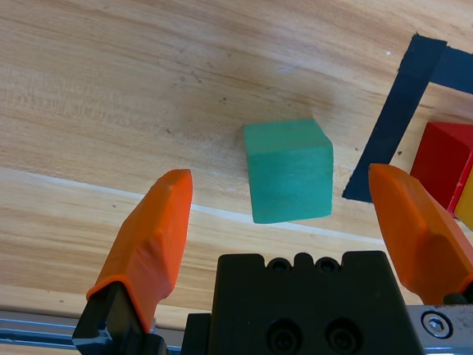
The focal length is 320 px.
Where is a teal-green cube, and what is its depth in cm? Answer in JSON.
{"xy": [290, 153], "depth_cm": 14.7}
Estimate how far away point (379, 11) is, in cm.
16.1
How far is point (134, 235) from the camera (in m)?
0.093
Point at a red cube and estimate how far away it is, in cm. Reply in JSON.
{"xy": [448, 147], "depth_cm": 17.1}
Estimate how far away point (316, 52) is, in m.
0.168
